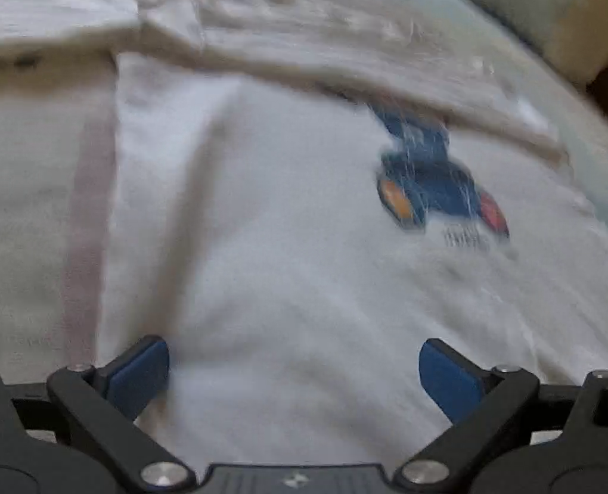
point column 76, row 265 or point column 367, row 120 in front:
Point column 76, row 265.
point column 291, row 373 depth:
159 mm.
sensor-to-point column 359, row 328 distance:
185 mm.
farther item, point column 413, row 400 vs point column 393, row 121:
Point column 393, row 121.
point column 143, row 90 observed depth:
228 mm.
